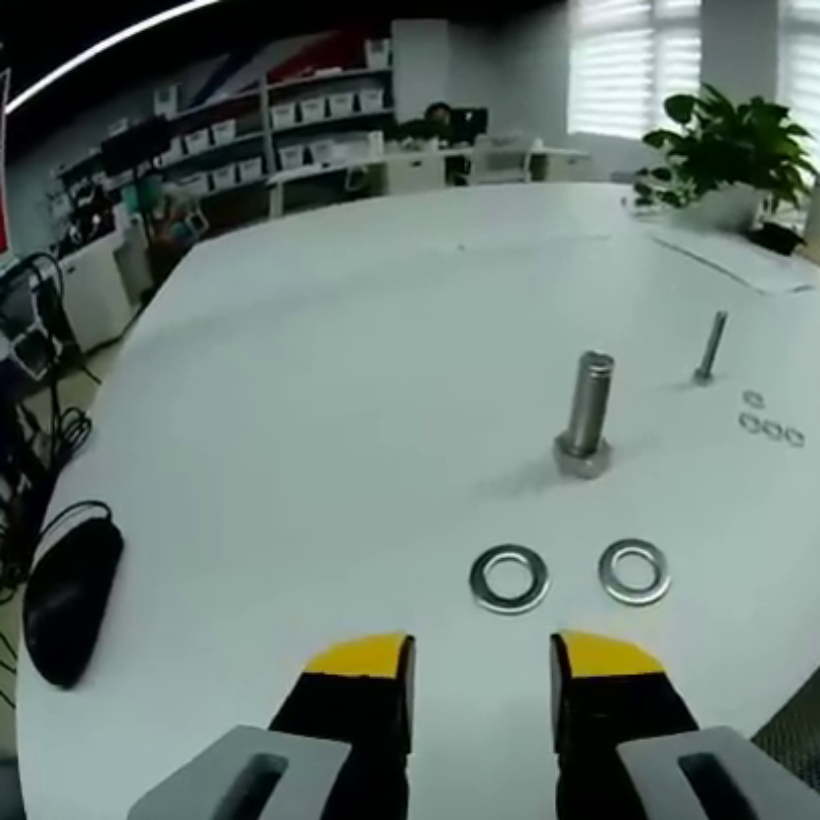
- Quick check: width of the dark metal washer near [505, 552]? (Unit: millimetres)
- About 35 millimetres.
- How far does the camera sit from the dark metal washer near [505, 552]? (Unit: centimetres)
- About 20.0 centimetres.
